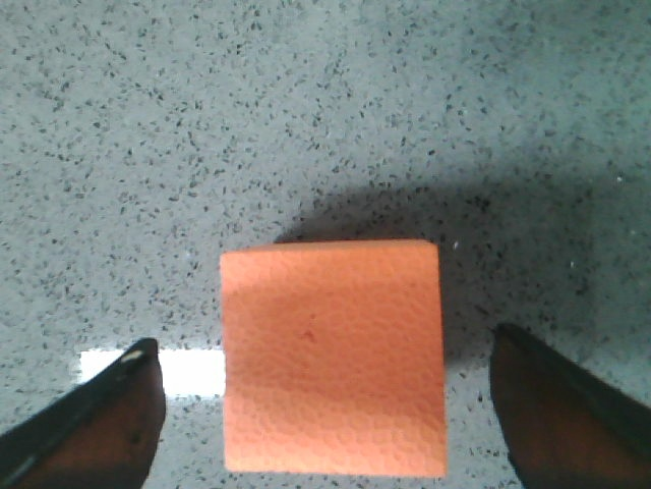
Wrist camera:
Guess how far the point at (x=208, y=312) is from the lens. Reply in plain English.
Approximately 199 millimetres.
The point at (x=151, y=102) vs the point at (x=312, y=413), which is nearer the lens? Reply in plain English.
The point at (x=312, y=413) is nearer the lens.
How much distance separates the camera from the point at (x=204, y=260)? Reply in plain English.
I'd say 199 millimetres.
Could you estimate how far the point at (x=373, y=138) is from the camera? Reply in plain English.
Depth: 192 millimetres.
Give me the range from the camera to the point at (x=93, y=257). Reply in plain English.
Depth: 204 millimetres.
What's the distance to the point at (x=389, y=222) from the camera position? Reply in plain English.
Its depth is about 191 millimetres.
